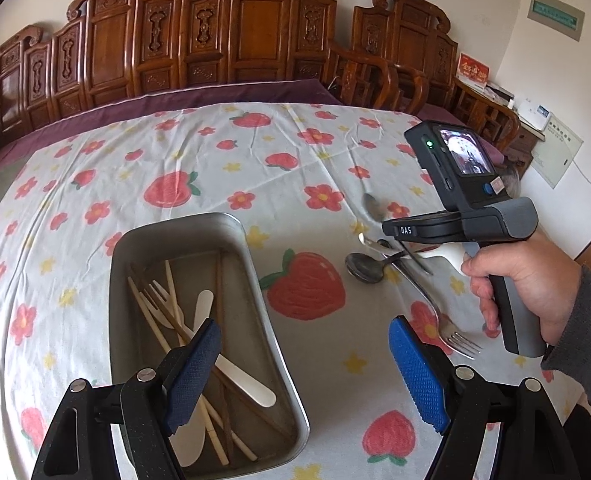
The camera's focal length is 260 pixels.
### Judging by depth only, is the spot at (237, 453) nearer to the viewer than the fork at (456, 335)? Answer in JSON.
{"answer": true}

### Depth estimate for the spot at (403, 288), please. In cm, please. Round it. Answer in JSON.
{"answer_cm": 27}

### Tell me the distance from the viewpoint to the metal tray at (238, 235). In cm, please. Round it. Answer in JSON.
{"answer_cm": 24}

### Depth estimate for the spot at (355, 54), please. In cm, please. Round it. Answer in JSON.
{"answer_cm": 79}

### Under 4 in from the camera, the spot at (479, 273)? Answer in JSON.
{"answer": false}

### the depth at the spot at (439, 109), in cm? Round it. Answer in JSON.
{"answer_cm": 117}

